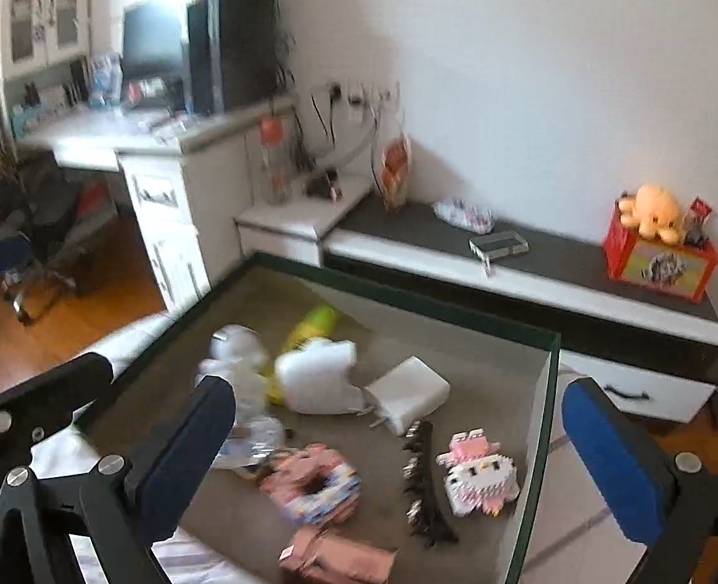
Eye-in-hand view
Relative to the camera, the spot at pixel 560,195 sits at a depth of 104.1 centimetres.
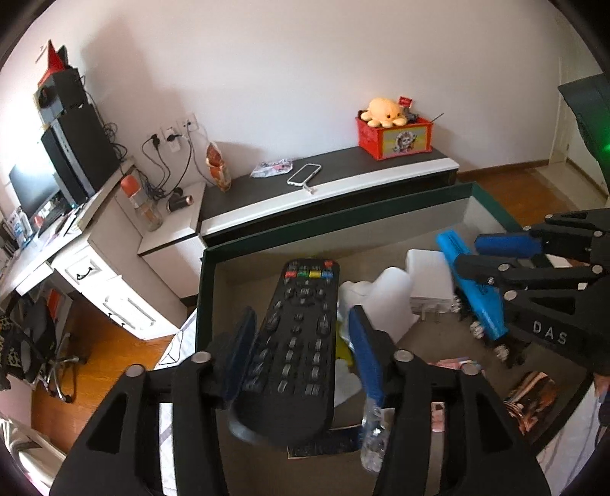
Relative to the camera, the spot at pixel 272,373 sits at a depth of 8.4 centimetres.
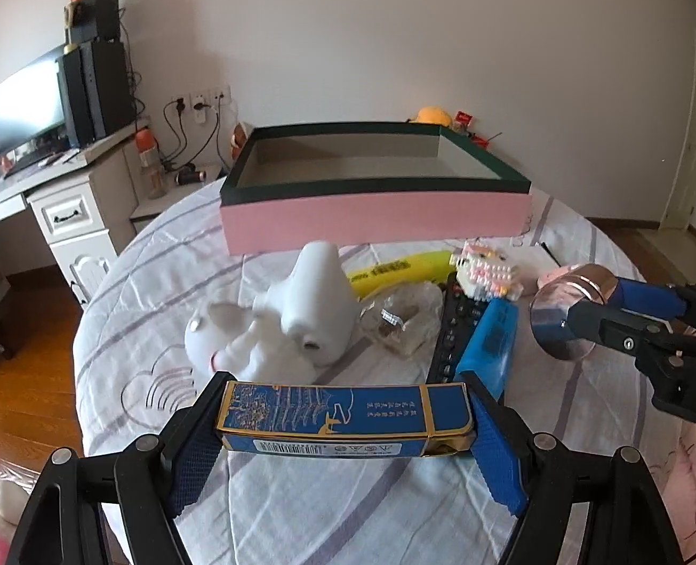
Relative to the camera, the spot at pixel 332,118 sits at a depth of 124.0 centimetres.
